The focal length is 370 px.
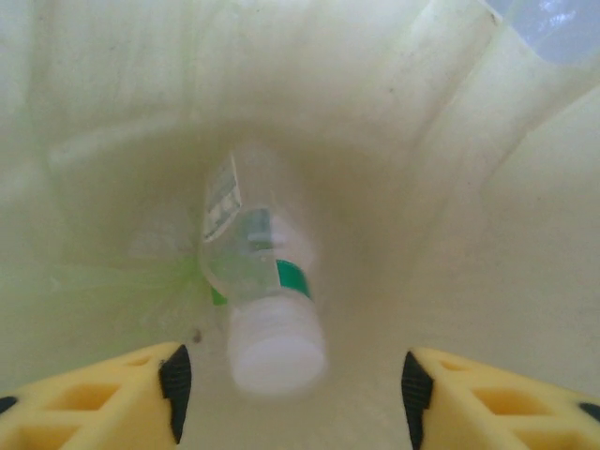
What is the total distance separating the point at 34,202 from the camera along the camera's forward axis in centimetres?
18.8

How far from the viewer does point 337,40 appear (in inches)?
7.32

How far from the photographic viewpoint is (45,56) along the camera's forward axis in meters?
0.149

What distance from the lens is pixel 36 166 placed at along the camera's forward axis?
18.0 centimetres

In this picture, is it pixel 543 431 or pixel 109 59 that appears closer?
pixel 543 431

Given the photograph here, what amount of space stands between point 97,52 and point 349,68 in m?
0.124

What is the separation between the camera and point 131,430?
0.205ft

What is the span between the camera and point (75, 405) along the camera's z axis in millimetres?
71

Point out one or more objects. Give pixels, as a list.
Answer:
- bin [487,244]
- green-banded bottle [258,272]

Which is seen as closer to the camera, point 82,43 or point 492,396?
point 492,396

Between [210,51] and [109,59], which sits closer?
[109,59]

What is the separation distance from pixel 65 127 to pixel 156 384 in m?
0.161

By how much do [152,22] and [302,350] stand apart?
158 mm

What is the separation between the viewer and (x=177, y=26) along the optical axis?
6.86 inches

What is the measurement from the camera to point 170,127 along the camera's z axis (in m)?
0.238

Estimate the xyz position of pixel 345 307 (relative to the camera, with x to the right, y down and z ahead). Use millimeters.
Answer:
(40, 61, 284)

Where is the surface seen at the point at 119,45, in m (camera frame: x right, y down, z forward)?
(-0.081, -0.084, 0.169)
